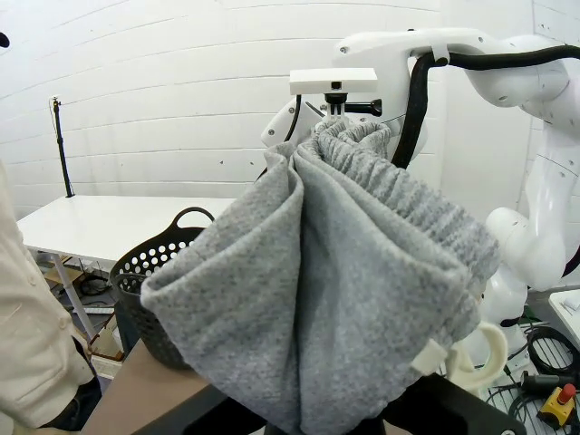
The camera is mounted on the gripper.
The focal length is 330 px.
### Could you figure out which of the spot at column 294, row 43 and the spot at column 211, row 191 is farther away?
the spot at column 211, row 191

### Compute the norm of the vector from the spot at column 161, row 122 to the spot at column 211, row 191.
1.6 feet

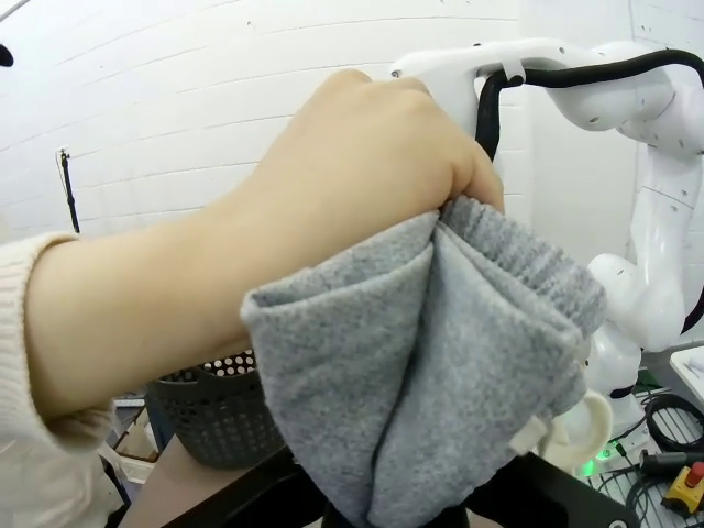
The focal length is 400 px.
### Could you figure out which of the spot at column 519, row 208 and the spot at column 84, row 215 is farther away?
the spot at column 84, row 215

### Compute the norm of the vector from the spot at column 675, row 216 to the spot at column 178, row 146.
6.1 feet

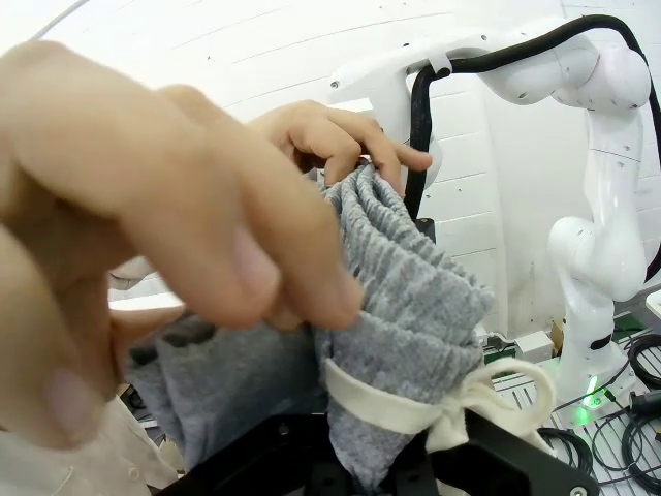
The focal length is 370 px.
### Could you figure out which of the spot at column 506, row 397 and the spot at column 549, row 120 is farther away?
the spot at column 549, row 120

### Compute the norm of the vector from the spot at column 506, row 397 to the spot at column 549, row 120.
4.4 feet

